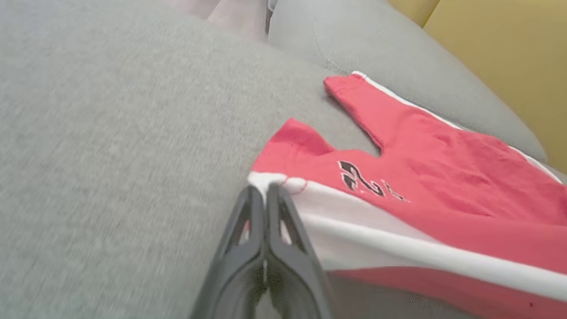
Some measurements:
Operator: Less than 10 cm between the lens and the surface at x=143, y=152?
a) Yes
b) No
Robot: b
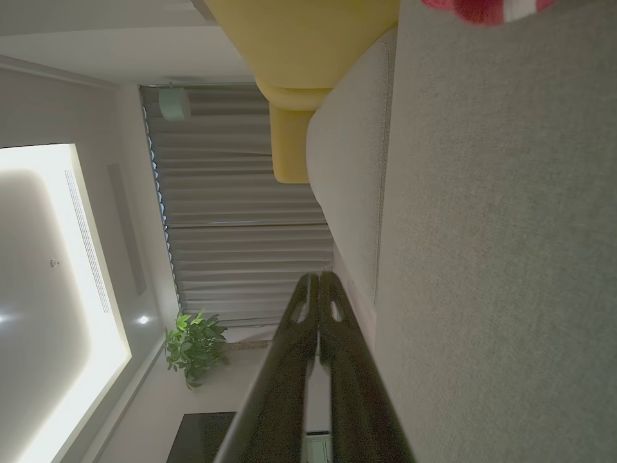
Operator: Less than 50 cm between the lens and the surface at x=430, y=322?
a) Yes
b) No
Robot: a
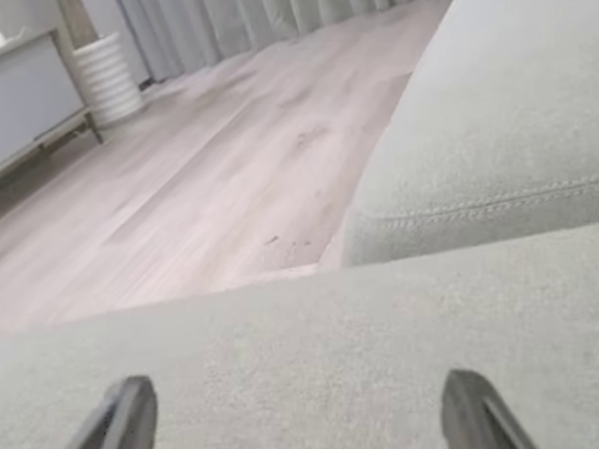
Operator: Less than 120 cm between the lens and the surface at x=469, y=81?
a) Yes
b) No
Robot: a
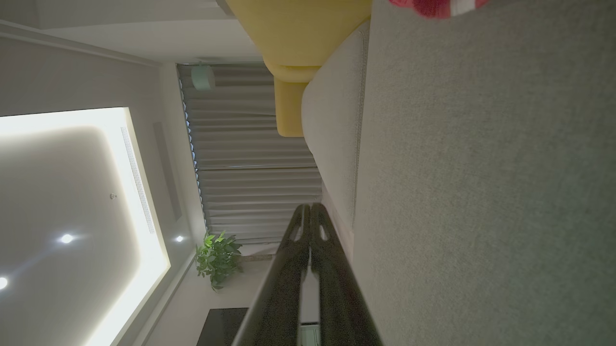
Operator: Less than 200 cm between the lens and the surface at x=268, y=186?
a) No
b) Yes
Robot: a
